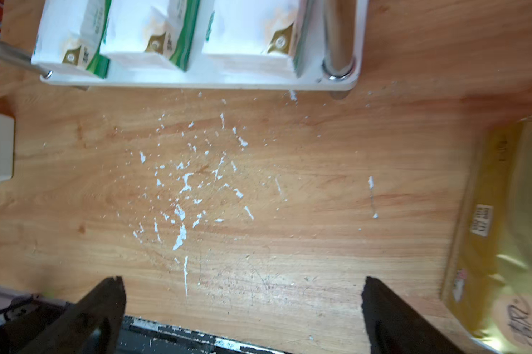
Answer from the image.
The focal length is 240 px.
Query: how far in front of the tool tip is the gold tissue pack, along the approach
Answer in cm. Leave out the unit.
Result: 4.6
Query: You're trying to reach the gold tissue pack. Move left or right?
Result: right
